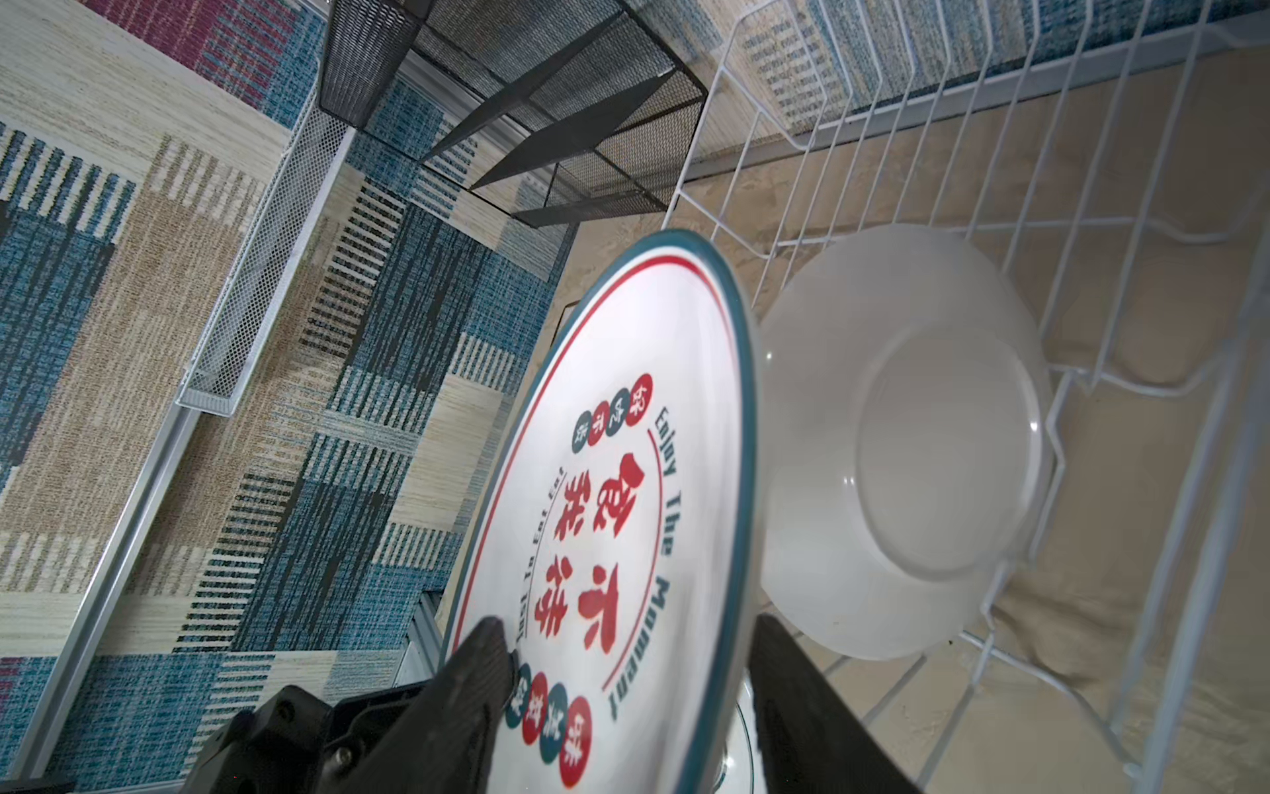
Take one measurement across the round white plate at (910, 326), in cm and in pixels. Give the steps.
Actual span ≈ 18.2 cm
Edges: (906, 226), (907, 653)
Apparent span = √((907 − 906)² + (653 − 226)²) = 427 px
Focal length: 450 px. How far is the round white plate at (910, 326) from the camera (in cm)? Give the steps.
Depth = focal length × actual span ÷ apparent span = 450 × 18.2 ÷ 427 = 19.2 cm
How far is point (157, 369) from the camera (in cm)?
55.5
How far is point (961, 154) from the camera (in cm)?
33.8
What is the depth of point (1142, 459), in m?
0.23
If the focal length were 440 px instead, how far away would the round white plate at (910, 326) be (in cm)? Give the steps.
Depth = focal length × actual span ÷ apparent span = 440 × 18.2 ÷ 427 = 18.8 cm
